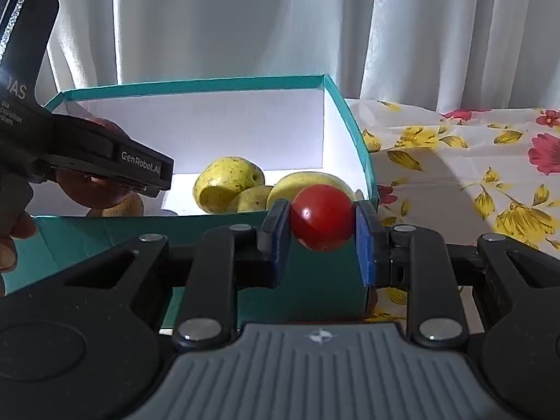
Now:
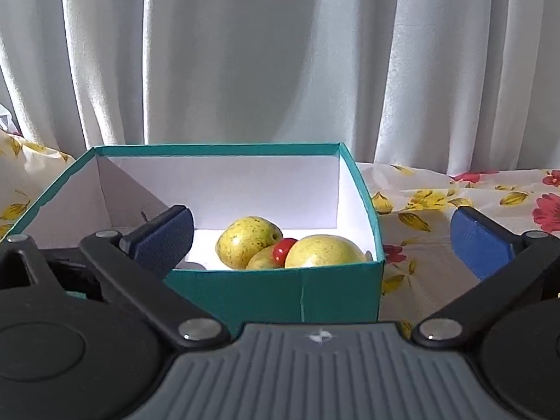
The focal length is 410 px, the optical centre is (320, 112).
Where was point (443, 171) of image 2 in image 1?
[432, 108]
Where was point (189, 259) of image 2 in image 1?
[166, 206]
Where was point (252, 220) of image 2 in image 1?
[230, 161]
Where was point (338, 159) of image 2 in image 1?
[323, 91]
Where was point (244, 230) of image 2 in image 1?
[222, 171]
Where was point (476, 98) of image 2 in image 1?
[467, 30]
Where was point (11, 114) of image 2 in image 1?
out of view
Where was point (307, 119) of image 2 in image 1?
[288, 51]
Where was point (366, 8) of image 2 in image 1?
out of view
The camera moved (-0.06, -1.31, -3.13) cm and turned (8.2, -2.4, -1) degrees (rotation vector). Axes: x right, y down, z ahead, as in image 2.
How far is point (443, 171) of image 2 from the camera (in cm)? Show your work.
In image 1: (432, 108)
Lens distortion: small
Without the rotation = (432, 108) rotated by (-8.2, 2.4, 1) degrees = (451, 169)
Shift in x = 451 - 443 = 8 px, too small to triangulate
Estimated depth: about 61.2 cm
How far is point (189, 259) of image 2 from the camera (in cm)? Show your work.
In image 1: (166, 206)
Lens distortion: too large to triangulate
Estimated depth: about 39.6 cm
